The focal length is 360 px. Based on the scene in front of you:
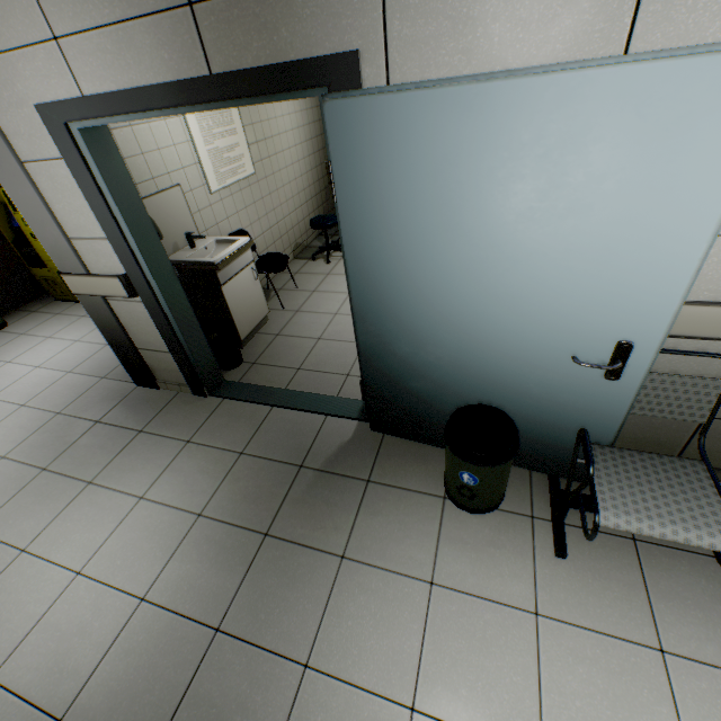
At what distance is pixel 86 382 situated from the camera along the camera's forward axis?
144 inches

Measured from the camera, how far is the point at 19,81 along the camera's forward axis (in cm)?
194

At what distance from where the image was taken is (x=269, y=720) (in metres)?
1.55

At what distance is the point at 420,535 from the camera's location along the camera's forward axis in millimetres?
2086

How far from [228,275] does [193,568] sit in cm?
242

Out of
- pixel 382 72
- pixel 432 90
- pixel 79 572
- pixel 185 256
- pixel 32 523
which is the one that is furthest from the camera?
pixel 185 256

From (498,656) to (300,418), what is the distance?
1916 mm

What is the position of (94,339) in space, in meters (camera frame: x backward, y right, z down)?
(-4.34, -3.21, -0.25)

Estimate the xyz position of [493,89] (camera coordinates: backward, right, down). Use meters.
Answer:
(-1.23, 0.46, -0.93)

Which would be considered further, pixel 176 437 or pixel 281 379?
pixel 281 379

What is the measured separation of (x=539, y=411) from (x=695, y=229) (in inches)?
41.7

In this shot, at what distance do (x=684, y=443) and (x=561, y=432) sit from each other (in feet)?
2.41

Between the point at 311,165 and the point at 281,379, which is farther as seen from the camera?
the point at 311,165

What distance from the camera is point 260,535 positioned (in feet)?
7.20

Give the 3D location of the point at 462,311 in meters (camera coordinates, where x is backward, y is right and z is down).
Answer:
(-1.80, 0.51, -0.24)

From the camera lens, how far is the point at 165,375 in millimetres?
3312

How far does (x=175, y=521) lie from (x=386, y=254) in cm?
213

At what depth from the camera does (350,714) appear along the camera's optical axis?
1533 millimetres

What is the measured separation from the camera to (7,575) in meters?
2.18

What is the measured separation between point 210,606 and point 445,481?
147cm

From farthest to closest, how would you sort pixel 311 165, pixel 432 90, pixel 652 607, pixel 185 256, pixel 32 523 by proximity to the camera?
1. pixel 311 165
2. pixel 185 256
3. pixel 32 523
4. pixel 652 607
5. pixel 432 90

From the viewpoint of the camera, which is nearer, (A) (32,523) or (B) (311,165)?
(A) (32,523)

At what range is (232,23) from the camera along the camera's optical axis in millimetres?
1481
